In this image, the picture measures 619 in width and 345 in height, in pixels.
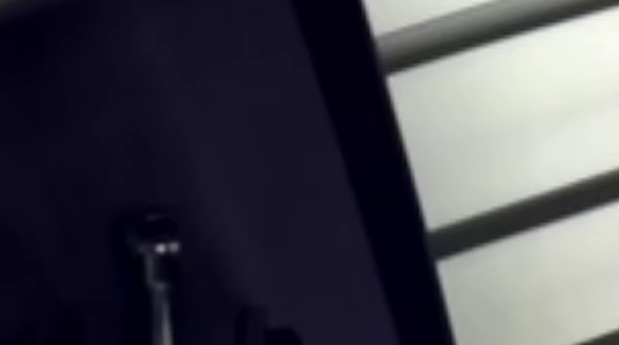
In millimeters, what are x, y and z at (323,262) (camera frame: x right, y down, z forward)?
(3, 21, 183)

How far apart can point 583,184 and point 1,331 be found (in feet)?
0.506

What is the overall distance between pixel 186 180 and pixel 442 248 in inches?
2.63

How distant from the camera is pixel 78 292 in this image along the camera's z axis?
182mm

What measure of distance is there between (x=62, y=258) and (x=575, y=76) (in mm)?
128

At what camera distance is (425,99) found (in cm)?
17.6

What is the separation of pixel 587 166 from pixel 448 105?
39 mm

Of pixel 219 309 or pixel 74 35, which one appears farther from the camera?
pixel 219 309

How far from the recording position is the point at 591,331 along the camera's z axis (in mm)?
204

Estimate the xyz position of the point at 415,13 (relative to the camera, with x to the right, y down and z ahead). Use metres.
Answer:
(0.023, -0.035, 0.167)

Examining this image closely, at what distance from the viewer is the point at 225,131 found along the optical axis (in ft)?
0.554

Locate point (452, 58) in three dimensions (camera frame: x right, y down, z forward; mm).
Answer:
(32, -26, 172)

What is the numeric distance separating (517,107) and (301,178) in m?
0.053

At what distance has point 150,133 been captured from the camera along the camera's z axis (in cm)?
16.8

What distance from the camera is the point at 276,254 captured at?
0.181m

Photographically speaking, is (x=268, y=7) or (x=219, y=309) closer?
(x=268, y=7)

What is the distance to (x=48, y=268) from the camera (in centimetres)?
17.9

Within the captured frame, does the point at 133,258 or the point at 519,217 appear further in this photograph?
the point at 519,217

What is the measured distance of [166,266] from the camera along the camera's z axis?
0.551 feet

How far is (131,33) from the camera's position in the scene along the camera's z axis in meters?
0.159
